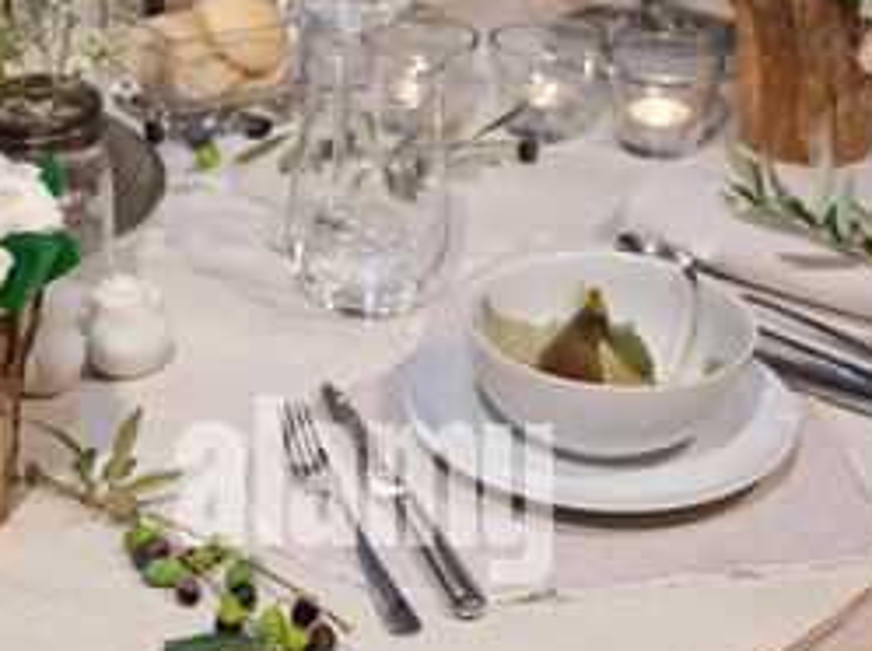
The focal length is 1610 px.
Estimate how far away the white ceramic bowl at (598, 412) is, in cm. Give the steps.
Edge pixels: (467, 346), (756, 346)
Actual span ≈ 19.0 cm
Span in the image = 756 - 467 = 289 px
Depth = focal length * actual span / span in the image = 1610 * 19.0 / 289 = 105.8 cm
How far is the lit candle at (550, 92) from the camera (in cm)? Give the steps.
Edge pixels: (519, 92), (575, 92)
Actual span ≈ 5.4 cm
Span in the image = 575 - 519 = 56 px
Depth = focal length * actual span / span in the image = 1610 * 5.4 / 56 = 155.2 cm
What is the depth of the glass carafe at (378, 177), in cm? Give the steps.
Edge pixels: (362, 36), (360, 318)
Actual span ≈ 22.6 cm
Span in the image = sqrt((362 - 360)^2 + (318 - 36)^2) = 282 px
Depth = focal length * actual span / span in the image = 1610 * 22.6 / 282 = 129.0 cm
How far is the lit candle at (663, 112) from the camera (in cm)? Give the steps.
Edge pixels: (628, 112), (691, 112)
Actual span ≈ 5.9 cm
Span in the image = 691 - 628 = 63 px
Depth = focal length * actual span / span in the image = 1610 * 5.9 / 63 = 150.8 cm
